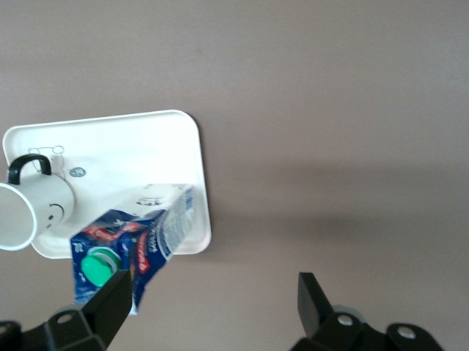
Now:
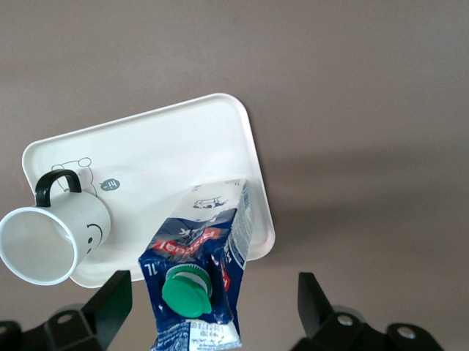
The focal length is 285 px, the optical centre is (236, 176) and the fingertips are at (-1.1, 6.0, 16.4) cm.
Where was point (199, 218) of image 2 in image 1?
[136, 213]
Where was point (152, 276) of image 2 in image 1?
[78, 252]
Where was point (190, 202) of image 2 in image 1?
[135, 198]
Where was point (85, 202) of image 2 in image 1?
[52, 185]
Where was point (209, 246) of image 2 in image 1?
[123, 236]
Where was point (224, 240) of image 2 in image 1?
[138, 233]
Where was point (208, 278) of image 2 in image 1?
[119, 261]
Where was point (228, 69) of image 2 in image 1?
[187, 90]
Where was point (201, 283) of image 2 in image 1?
[111, 263]
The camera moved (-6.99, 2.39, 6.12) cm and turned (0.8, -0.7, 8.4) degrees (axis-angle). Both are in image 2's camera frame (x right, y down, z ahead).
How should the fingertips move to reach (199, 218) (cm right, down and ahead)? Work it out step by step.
Same point in image 1: (136, 213)
Lens distortion: small
With the camera's turn undone = (136, 213) rotated by (-0.8, 0.7, -8.4) degrees = (146, 231)
Shift in x = 146 − 199 = -53 px
Pixels from centre = 146 − 236 = -90 px
Depth = (focal length × move right − pixels from centre × move ahead) ÷ shift = (285 × (-6.99) − (-90) × 6.12) ÷ (-53) = (-1992.15 − (-550.8)) ÷ (-53) = -1441.35 ÷ (-53) = 27.2 cm
Right of the camera = (x − centre x) × depth ÷ focal length = (199 − 236) × 27.2 ÷ 285 = -3.5 cm
Down from the camera = (y − centre y) × depth ÷ focal length = (218 − 176) × 27.2 ÷ 285 = 4.0 cm
Offset = (right, down, depth) − fingertips = (-3.5, 4.0, 27.2) − (-1.1, 6.0, 16.4) = (-2.4, -2.0, 10.8) cm
Between the fingers? no
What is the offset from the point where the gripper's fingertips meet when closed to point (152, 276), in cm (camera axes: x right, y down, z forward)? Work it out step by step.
Same point in image 1: (78, 252)
Lens distortion: small
With the camera's turn undone = (78, 252) rotated by (-0.8, 0.7, -8.4) degrees = (95, 278)
Shift in x = 95 − 152 = -57 px
Pixels from centre = 95 − 236 = -141 px
Depth = (focal length × move right − pixels from centre × move ahead) ÷ shift = (285 × (-6.99) − (-141) × 6.12) ÷ (-57) = (-1992.15 − (-862.92)) ÷ (-57) = -1129.23 ÷ (-57) = 19.8 cm
Right of the camera = (x − centre x) × depth ÷ focal length = (152 − 236) × 19.8 ÷ 285 = -5.8 cm
Down from the camera = (y − centre y) × depth ÷ focal length = (276 − 176) × 19.8 ÷ 285 = 6.9 cm
Offset = (right, down, depth) − fingertips = (-5.8, 6.9, 19.8) − (-1.1, 6.0, 16.4) = (-4.7, 0.9, 3.4) cm
Between the fingers? no
